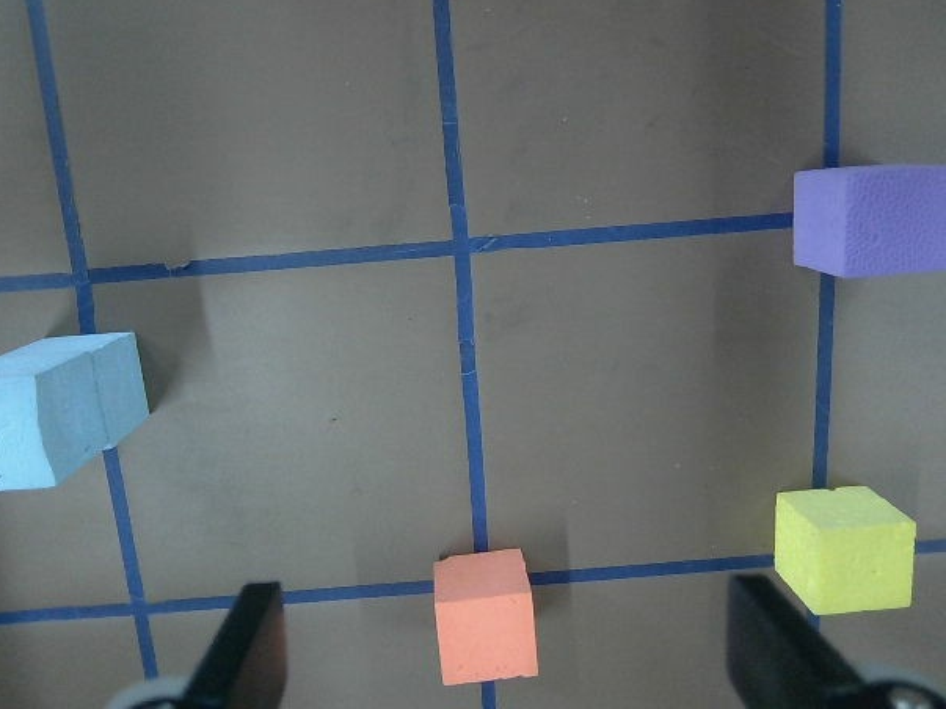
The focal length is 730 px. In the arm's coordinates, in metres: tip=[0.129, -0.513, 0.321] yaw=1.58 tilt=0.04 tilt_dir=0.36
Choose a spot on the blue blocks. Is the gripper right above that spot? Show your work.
Blue blocks: at (40, 413)
Going straight down, the gripper lands at: (460, 350)
Error right in the picture ≈ -0.213 m
Error up in the picture ≈ -0.007 m
Picture right, in the arm's axes = (cos(yaw), sin(yaw)) = (cos(1.58), sin(1.58)) = (-0.009, 1.000)
Picture up, in the arm's axes = (-sin(yaw), cos(yaw)) = (-1.000, -0.009)
Move = error right × picture right + error up × picture up = -0.213 × (-0.009, 1.000) + (-0.007) × (-1.000, -0.009) = (0.009, -0.213) m
Goal = tip + move = (0.129, -0.513) + (0.009, -0.213) = (0.138, -0.726) m
Length of the move = √(0.009² + (-0.213)²) = 0.213 m
Lined up (within 0.02 m)? 0.213 ≥ 0.02, so no
